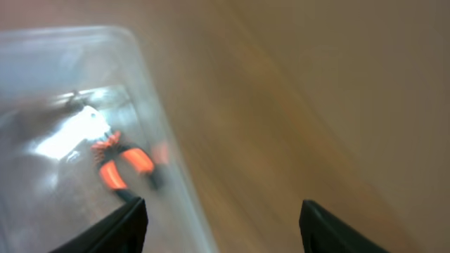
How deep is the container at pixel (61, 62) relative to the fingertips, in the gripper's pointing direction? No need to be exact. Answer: 27 centimeters
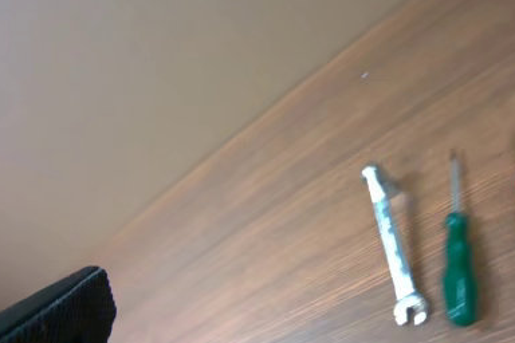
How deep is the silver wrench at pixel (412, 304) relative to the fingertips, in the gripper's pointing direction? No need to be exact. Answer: 13 centimeters
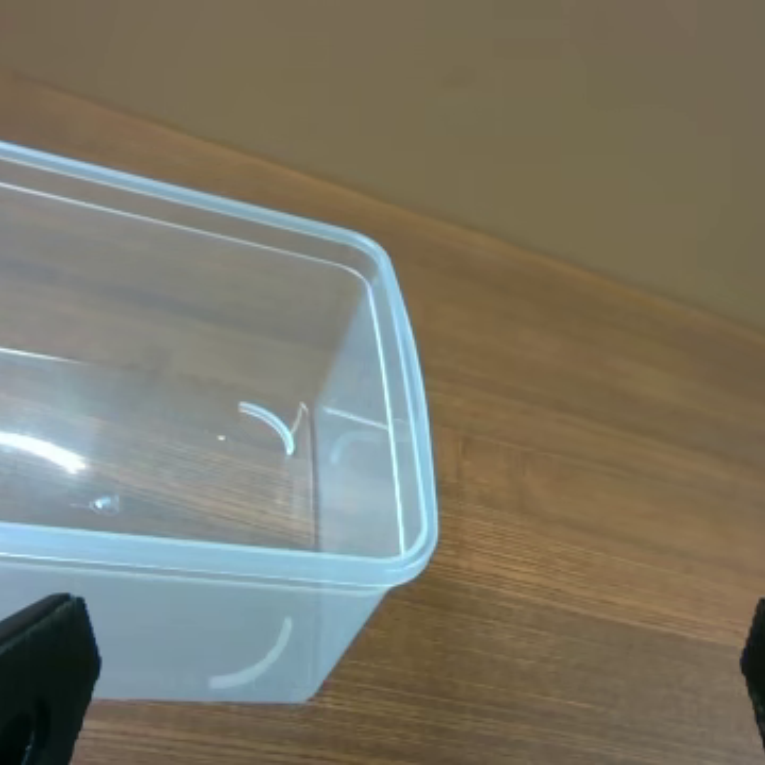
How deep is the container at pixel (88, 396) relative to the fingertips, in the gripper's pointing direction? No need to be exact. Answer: 21 centimeters
